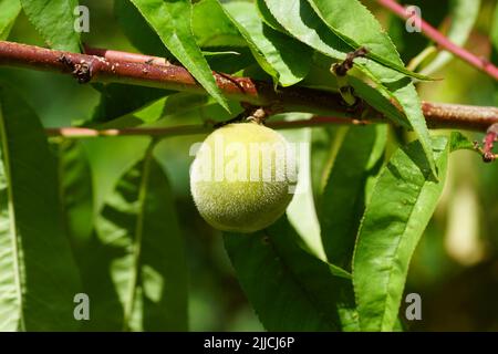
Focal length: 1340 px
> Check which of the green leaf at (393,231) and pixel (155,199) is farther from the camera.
Pixel (155,199).
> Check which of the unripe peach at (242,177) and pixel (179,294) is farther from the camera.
Pixel (179,294).
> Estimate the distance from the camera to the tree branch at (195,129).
Approximately 61.0 cm.
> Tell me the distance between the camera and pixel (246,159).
Approximately 53.5 cm.
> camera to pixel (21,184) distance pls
Approximately 60.3 cm.
